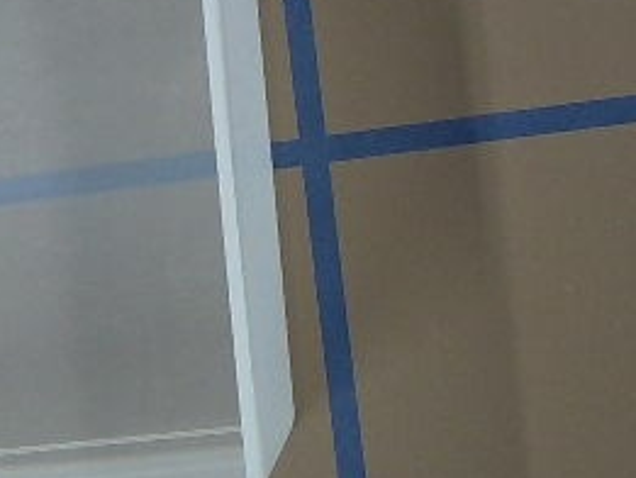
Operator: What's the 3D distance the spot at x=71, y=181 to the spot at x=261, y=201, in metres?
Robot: 0.083 m or so.
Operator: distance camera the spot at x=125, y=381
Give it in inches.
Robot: Approximately 17.0 in.
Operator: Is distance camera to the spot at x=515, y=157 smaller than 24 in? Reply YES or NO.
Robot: YES
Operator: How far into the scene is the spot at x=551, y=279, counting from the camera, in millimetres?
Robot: About 408 mm from the camera.
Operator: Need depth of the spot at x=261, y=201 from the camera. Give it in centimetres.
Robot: Roughly 39.5 cm from the viewpoint.
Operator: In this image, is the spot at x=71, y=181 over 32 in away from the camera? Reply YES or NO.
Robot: NO
